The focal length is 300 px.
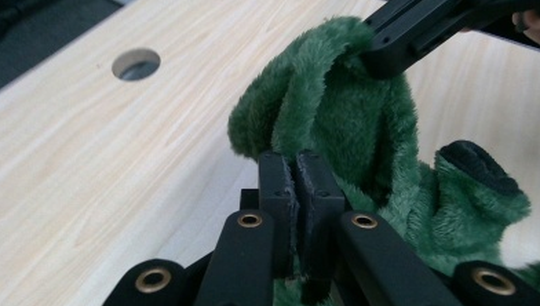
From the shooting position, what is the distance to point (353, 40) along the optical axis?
12.8cm

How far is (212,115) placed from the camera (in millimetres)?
278

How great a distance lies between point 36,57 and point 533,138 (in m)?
1.69

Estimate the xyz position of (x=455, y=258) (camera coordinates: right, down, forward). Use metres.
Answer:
(0.101, 0.058, 0.165)

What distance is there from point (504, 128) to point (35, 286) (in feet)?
1.31

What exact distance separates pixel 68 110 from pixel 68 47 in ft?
0.31

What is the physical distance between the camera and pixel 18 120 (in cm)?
27.1

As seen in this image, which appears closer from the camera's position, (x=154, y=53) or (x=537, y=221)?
(x=537, y=221)

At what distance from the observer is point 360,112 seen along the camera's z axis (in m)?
0.15

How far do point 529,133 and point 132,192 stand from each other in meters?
0.35

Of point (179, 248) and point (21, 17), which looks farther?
point (21, 17)

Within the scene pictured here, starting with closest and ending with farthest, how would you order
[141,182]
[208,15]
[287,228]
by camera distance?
[287,228] → [141,182] → [208,15]

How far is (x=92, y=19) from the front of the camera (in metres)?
1.44

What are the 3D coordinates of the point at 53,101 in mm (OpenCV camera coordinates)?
(-212, -50, 284)

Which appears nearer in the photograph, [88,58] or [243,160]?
[243,160]

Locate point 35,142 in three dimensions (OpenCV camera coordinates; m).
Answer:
(-0.209, -0.009, 0.258)

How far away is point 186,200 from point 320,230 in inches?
6.82

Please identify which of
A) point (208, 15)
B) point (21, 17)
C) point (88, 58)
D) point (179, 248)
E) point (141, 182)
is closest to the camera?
point (179, 248)

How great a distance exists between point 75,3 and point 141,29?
156.6 centimetres

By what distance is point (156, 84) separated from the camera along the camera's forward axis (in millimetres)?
298

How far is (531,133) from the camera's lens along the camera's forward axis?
0.28 m

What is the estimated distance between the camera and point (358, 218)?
0.242 ft

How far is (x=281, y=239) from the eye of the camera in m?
0.08
